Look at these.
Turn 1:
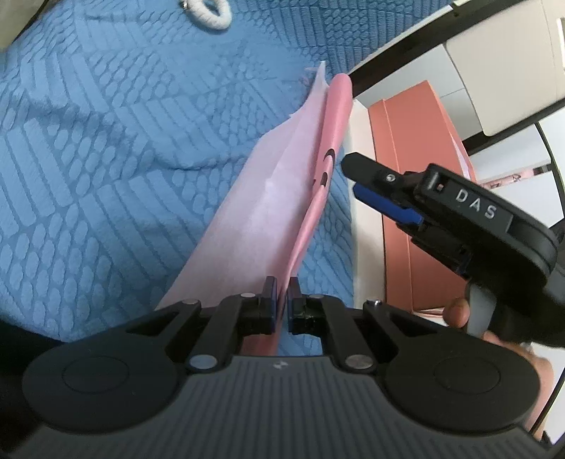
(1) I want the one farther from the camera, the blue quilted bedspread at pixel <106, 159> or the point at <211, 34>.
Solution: point at <211, 34>
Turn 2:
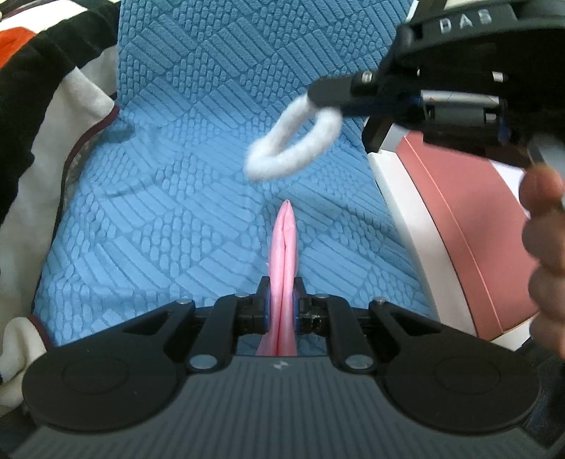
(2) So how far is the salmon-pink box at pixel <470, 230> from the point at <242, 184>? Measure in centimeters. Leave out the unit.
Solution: 28.3
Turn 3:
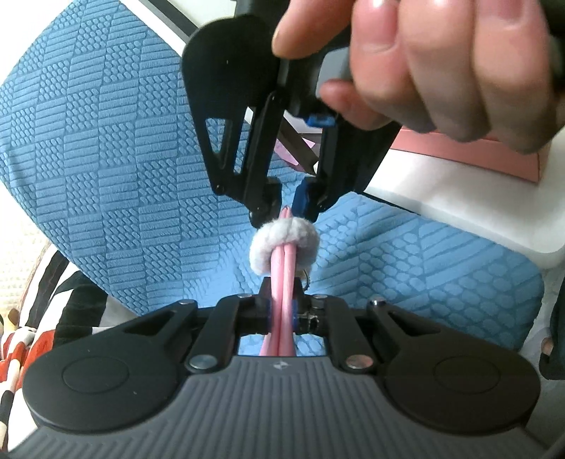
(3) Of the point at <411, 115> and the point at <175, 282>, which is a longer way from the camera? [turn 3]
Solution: point at <175, 282>
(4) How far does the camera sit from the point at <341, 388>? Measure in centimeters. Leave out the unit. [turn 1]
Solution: 4.9
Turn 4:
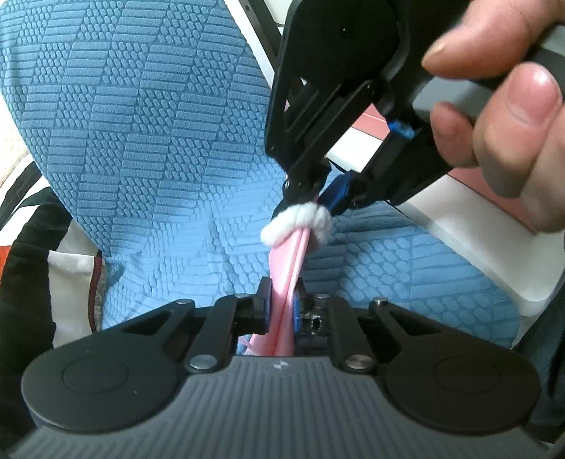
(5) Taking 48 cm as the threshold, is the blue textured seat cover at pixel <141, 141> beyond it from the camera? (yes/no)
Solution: no
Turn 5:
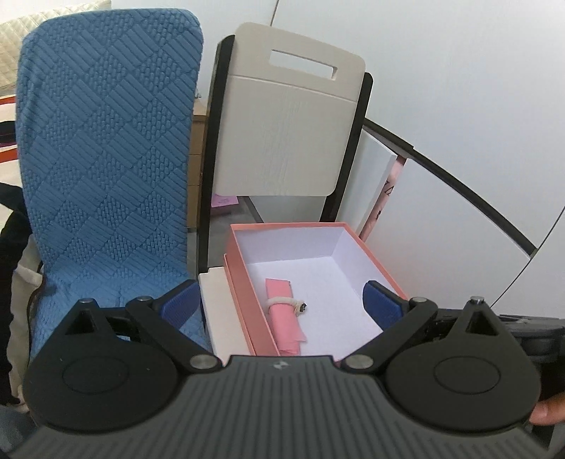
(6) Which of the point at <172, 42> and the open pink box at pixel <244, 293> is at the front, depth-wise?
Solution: point at <172, 42>
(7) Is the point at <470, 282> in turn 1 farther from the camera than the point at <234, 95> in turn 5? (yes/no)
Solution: no
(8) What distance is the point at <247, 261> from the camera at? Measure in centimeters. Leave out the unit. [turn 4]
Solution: 26.6
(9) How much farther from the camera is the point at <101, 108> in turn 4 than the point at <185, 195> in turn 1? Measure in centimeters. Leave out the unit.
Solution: 12.7
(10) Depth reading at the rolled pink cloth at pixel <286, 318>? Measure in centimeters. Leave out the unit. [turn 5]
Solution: 48.1
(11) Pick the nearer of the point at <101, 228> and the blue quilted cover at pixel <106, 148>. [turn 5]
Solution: blue quilted cover at pixel <106, 148>
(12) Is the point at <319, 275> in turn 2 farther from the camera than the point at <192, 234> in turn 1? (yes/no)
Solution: yes
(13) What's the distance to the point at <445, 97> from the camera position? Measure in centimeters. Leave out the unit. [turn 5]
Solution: 44.4
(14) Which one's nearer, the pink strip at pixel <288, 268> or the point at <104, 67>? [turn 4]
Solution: pink strip at pixel <288, 268>
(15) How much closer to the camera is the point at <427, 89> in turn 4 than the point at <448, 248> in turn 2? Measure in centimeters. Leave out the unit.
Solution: 22.0
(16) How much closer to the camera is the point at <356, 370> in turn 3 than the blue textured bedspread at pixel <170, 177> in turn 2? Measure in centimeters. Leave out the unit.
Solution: 20.7
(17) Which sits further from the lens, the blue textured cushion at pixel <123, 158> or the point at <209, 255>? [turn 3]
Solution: point at <209, 255>
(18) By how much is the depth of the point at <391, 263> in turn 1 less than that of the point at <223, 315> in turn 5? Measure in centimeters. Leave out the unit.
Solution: 21.3
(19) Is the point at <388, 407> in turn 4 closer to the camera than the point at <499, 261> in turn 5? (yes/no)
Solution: yes
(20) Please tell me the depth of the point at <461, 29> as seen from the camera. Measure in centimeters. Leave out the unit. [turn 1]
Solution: 23.7
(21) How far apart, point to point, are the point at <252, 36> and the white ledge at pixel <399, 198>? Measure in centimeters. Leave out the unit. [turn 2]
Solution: 29.2
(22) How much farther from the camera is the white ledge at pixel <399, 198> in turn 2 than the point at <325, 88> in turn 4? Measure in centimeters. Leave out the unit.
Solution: 24.7
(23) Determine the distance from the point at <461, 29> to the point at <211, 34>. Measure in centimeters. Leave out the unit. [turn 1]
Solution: 34.6
